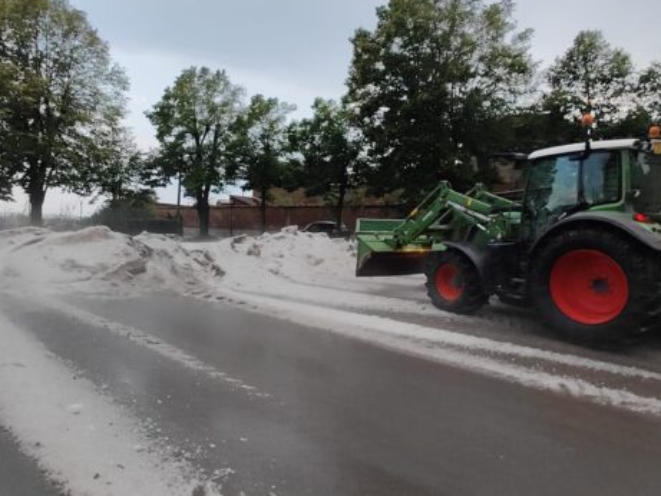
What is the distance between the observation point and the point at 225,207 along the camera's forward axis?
3671 centimetres

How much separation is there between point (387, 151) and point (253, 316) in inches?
736

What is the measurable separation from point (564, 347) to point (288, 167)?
88.0 ft

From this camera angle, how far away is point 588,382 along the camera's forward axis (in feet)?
13.7

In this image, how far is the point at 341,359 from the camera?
4.59 metres

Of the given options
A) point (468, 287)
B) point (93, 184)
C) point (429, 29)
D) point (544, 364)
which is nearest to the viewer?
point (544, 364)

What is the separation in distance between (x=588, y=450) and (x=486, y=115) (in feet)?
71.6

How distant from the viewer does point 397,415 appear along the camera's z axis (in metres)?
3.35

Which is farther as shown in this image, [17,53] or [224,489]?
[17,53]

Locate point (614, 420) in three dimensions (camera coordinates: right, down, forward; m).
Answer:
(1.82, 1.12, 3.41)

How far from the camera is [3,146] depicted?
75.1 ft

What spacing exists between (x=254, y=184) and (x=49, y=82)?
1281cm

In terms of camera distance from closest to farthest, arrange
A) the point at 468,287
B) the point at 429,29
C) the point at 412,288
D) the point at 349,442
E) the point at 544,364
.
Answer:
1. the point at 349,442
2. the point at 544,364
3. the point at 468,287
4. the point at 412,288
5. the point at 429,29

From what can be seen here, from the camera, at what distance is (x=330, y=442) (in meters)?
2.90

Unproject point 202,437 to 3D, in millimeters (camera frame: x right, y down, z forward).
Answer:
(-746, 1104, 2862)

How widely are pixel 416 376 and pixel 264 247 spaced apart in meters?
8.75

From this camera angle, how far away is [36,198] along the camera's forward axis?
81.4ft

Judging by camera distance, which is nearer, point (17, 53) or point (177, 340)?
point (177, 340)

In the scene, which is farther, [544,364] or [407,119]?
[407,119]

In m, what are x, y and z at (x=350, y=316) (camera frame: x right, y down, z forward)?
(0.24, 0.88, 6.51)

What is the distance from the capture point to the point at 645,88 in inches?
1006

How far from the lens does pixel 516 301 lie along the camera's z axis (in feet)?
21.1

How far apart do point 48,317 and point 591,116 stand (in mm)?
6907
